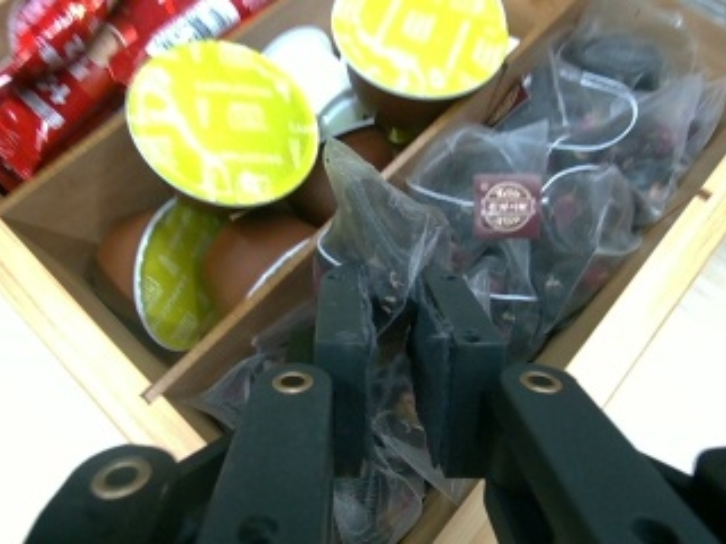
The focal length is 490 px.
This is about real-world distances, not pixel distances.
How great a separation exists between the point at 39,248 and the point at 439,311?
0.121m

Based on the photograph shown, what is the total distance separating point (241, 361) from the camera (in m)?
0.138

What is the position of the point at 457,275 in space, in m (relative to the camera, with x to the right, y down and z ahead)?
(0.019, 0.001, 0.099)

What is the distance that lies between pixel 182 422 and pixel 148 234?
0.200 feet

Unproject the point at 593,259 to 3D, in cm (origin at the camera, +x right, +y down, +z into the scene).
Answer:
(6.5, -0.4, 14.1)

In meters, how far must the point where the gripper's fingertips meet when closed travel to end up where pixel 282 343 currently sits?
0.044

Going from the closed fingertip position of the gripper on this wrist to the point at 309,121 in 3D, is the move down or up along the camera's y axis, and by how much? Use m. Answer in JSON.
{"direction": "up", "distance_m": 0.052}

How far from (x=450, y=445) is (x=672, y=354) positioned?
163mm

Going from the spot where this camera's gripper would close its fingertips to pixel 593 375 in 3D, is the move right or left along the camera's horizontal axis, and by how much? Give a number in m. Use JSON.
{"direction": "right", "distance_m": 0.051}

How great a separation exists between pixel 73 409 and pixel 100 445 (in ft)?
0.059

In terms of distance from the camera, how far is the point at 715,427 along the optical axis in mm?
190

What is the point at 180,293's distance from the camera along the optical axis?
157 mm

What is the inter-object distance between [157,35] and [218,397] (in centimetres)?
12.1

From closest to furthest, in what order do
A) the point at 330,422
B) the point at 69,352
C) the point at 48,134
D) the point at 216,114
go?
the point at 330,422 < the point at 69,352 < the point at 216,114 < the point at 48,134

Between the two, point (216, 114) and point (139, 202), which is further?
point (139, 202)

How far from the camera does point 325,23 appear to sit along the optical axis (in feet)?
0.599

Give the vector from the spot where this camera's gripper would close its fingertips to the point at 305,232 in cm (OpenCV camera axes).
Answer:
(-2.3, -1.9, 4.2)

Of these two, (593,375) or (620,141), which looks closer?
(593,375)

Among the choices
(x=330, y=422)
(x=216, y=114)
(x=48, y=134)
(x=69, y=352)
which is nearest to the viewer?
(x=330, y=422)

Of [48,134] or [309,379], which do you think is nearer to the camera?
[309,379]

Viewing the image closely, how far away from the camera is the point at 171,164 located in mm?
126

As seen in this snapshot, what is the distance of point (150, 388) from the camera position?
0.113m

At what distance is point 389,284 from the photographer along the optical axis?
3.96 inches

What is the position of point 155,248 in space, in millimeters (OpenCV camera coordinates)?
(-63, -7, 147)

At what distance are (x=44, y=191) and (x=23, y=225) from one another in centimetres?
1.1

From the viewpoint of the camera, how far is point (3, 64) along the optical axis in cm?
16.7

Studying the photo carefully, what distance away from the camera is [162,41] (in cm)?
16.0
